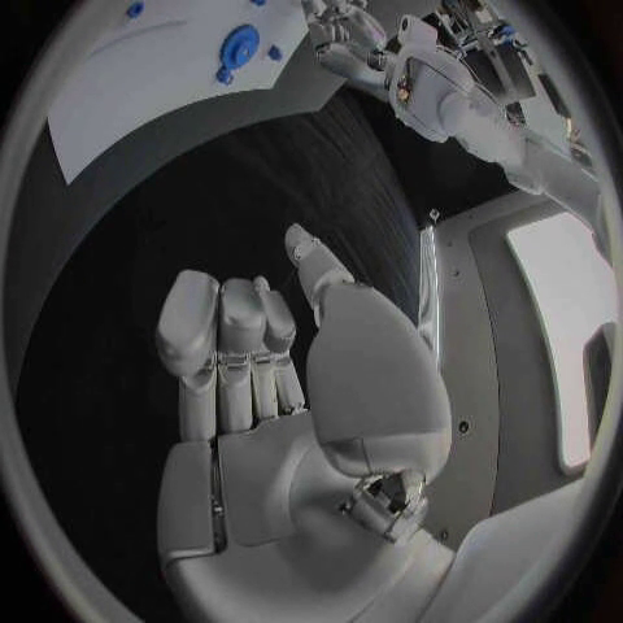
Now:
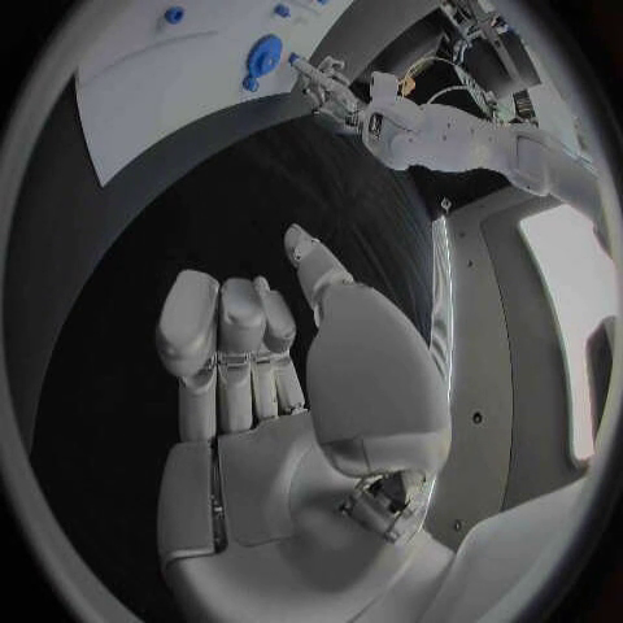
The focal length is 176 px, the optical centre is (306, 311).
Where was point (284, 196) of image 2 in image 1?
[268, 197]
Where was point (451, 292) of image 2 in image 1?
[437, 301]
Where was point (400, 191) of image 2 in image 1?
[389, 199]
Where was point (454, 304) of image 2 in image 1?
[441, 313]
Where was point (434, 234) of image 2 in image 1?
[421, 243]
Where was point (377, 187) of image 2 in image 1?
[365, 194]
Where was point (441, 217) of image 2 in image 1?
[430, 226]
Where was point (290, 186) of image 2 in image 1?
[274, 187]
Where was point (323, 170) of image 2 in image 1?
[310, 173]
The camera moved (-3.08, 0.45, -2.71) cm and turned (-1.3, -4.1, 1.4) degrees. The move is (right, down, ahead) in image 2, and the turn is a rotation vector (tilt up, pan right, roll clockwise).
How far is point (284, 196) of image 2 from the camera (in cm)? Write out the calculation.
Same point in image 1: (268, 197)
Lens distortion: too large to triangulate
Depth: about 73.4 cm
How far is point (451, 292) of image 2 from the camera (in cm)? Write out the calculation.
Same point in image 1: (437, 301)
Lens distortion: too large to triangulate
Depth: about 168.3 cm
